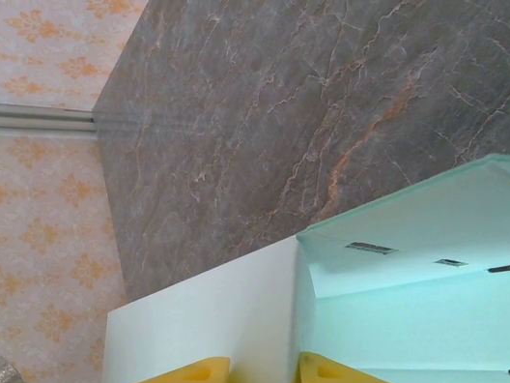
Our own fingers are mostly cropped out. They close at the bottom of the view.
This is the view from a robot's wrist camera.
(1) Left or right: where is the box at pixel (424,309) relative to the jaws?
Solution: right
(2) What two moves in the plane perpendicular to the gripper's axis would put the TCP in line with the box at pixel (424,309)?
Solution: right by 7.7 cm, down by 4.1 cm
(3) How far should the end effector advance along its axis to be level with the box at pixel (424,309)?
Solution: 7.6 cm
